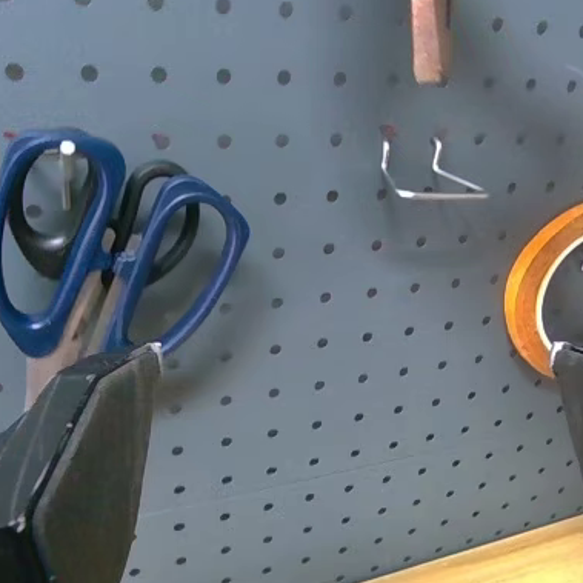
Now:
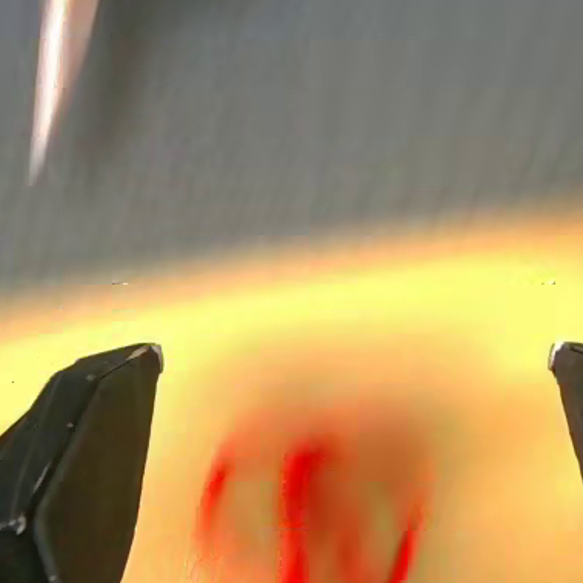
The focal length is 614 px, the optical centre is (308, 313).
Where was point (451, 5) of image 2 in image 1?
[341, 412]
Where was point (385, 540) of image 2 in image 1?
out of view
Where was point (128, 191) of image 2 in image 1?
out of view
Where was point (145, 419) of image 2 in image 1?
on the gripper
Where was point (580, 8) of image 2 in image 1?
[450, 399]
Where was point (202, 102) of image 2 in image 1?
hidden
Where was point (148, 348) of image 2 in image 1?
on the gripper
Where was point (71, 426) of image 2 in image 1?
on the gripper
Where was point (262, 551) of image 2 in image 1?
out of view
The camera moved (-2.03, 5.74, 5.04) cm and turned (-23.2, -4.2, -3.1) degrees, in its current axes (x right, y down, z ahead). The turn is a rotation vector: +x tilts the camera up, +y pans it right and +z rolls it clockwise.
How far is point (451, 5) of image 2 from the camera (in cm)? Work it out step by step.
Match in image 1: (341, 412)
Lens distortion: small
Corrected for the turn = (341, 412) rotated by (23.2, 4.2, 3.1) degrees = (389, 162)
Disparity in y = 162 - 5 = 157 px
Pixels from centre = 162 - 313 = -151 px
Depth = (focal length * move down - pixels from centre * move ahead) / disparity = (614 * 5.74 - (-151) * 5.04) / 157 = (3524.36 - (-761.04)) / 157 = 4285.4 / 157 = 27.3 cm
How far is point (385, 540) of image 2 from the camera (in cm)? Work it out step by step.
Match in image 1: out of view, so can't triangulate
Depth by eye: about 24.3 cm
